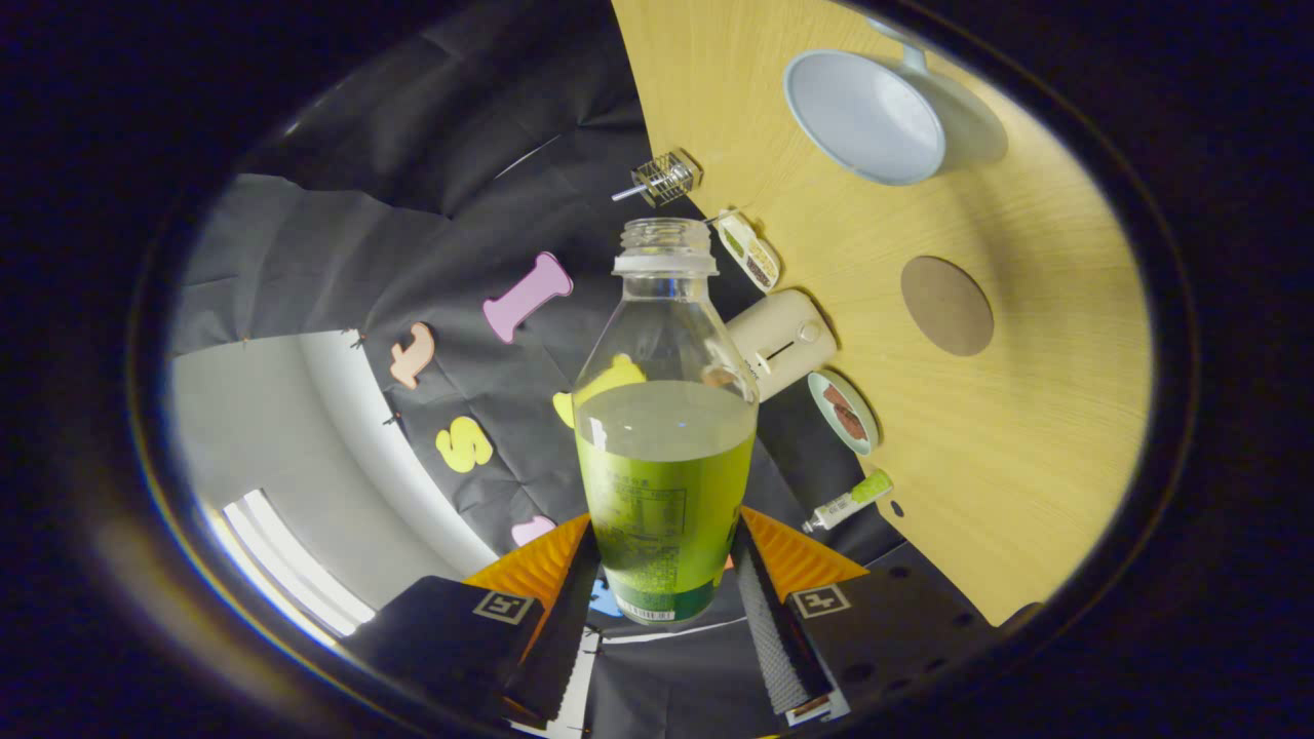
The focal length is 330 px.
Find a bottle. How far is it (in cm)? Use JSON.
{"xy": [663, 398], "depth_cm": 9.2}
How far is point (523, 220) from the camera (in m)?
0.792
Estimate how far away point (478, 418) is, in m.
0.909
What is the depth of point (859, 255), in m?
0.311
